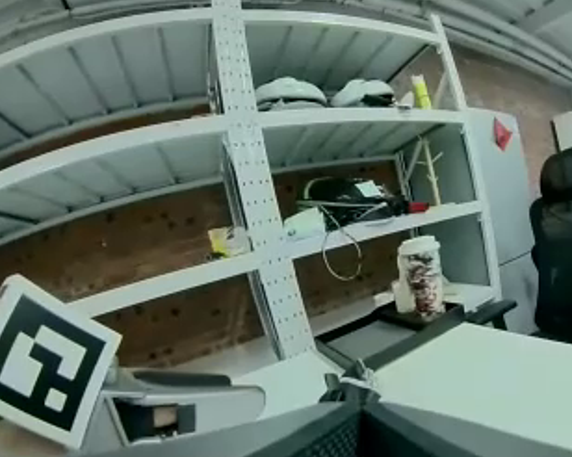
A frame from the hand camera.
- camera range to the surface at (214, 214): 1.47m
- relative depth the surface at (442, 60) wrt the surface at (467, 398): 0.83m
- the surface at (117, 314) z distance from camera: 1.32m
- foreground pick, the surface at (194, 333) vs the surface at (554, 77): the surface at (194, 333)
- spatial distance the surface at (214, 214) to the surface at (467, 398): 1.37m
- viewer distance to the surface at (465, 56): 2.09m
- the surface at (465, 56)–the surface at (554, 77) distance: 1.79m
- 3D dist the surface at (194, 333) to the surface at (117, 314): 0.39m
